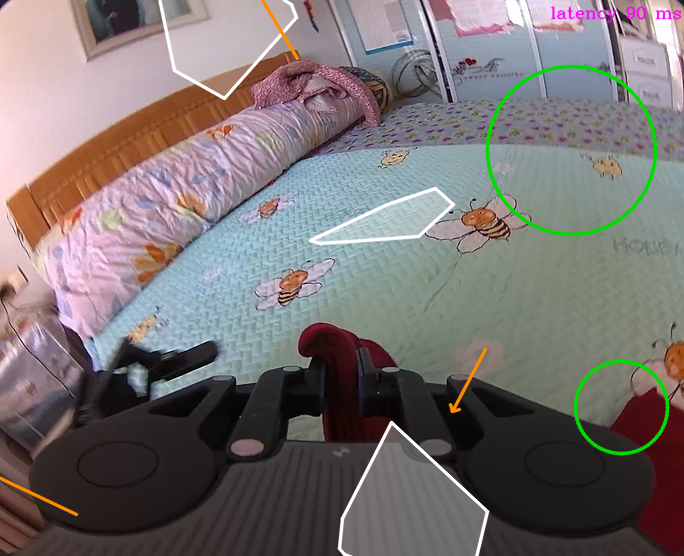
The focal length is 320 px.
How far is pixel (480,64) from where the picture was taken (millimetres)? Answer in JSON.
{"answer_mm": 1649}
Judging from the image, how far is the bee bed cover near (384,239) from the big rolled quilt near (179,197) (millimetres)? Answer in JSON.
{"answer_mm": 612}
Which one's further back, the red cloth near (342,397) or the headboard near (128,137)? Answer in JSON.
{"answer": "headboard"}
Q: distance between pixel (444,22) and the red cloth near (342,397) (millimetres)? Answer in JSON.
{"answer_mm": 2391}
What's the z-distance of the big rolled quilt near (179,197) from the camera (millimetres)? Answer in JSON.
{"answer_mm": 788}
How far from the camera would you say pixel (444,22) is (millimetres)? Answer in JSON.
{"answer_mm": 1553}
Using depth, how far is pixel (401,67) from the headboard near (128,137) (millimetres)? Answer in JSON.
{"answer_mm": 1921}
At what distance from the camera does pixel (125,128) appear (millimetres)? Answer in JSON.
{"answer_mm": 967}
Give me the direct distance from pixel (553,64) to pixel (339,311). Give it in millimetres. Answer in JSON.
{"answer_mm": 2174}
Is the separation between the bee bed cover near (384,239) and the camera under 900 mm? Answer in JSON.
{"answer": true}
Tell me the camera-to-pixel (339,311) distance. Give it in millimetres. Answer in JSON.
{"answer_mm": 425}
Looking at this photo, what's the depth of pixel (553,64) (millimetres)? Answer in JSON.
{"answer_mm": 1361}
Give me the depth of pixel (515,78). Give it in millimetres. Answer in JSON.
{"answer_mm": 1586}
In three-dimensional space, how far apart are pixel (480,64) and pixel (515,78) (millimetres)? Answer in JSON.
{"answer_mm": 254}
